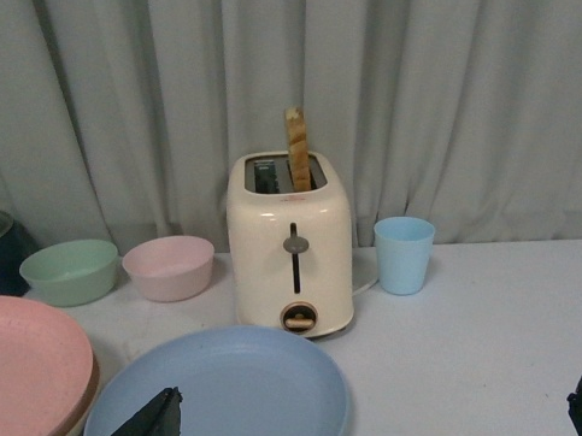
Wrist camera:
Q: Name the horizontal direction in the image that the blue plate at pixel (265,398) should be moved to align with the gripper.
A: right
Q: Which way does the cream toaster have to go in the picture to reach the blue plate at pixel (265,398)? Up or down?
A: down
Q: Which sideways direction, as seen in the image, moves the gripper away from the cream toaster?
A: right
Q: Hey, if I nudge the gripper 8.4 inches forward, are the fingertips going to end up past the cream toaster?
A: no
